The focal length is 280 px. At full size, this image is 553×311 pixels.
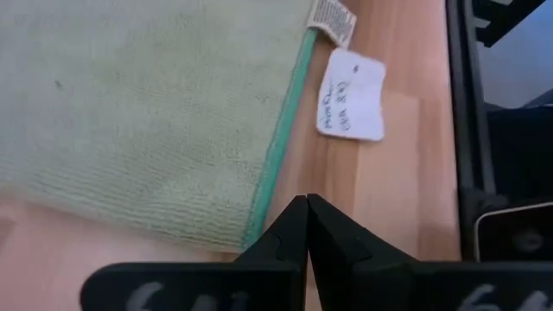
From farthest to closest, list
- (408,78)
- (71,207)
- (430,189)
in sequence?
(408,78)
(430,189)
(71,207)

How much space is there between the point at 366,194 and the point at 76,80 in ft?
0.471

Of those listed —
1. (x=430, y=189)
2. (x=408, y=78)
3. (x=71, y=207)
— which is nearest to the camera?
(x=71, y=207)

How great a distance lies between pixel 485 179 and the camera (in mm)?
143

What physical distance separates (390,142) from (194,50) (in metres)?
0.112

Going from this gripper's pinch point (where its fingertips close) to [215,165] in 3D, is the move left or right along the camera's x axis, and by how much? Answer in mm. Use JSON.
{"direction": "left", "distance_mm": 38}

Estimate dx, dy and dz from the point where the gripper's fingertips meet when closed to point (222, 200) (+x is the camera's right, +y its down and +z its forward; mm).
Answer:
(-34, -1, 7)

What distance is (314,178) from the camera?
128 millimetres

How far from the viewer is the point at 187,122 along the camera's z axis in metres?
0.128

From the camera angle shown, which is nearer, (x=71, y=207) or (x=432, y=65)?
(x=71, y=207)

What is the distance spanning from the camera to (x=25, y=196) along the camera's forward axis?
0.343ft

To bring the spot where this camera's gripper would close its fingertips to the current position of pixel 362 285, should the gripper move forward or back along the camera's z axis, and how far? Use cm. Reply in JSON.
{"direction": "back", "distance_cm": 5.7}

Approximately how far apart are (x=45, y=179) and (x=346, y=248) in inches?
4.54

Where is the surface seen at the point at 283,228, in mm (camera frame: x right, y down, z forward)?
(1, 19, 75)

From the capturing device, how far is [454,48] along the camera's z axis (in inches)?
7.07

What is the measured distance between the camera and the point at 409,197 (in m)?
0.133

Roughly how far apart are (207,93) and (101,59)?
0.054 m

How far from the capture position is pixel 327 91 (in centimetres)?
14.8

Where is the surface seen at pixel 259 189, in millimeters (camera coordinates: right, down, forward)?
(-8, 14, 121)

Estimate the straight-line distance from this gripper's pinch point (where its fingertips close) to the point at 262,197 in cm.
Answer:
2.0

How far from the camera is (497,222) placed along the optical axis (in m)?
0.123

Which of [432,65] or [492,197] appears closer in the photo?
[492,197]

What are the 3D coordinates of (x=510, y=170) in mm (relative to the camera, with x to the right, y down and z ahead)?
(124, 7, 148)

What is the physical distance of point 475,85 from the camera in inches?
6.64

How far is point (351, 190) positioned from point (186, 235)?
0.243ft

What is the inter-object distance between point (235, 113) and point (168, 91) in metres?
0.034
